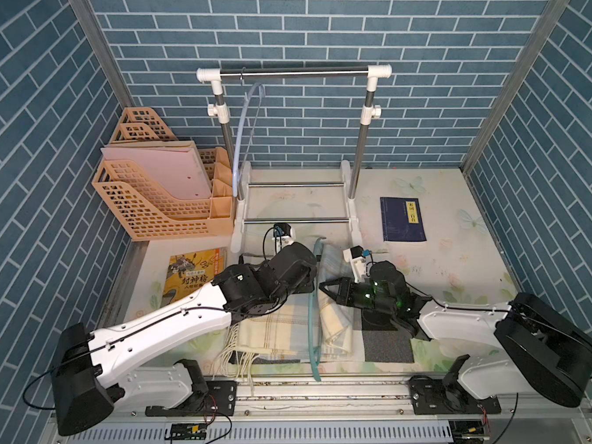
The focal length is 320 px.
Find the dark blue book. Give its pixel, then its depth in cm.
(402, 218), 108.7 cm
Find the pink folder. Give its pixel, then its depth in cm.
(177, 173), 91.7 cm
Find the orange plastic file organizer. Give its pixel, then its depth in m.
(143, 211), 0.915 m
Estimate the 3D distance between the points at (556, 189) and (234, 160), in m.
0.827
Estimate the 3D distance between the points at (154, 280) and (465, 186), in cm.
111.4
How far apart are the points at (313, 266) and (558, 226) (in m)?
0.699
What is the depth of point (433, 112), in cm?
108.4
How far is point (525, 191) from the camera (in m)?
0.954
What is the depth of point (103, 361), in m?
0.405
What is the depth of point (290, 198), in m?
1.144
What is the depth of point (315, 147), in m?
1.192
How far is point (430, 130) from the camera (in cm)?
114.5
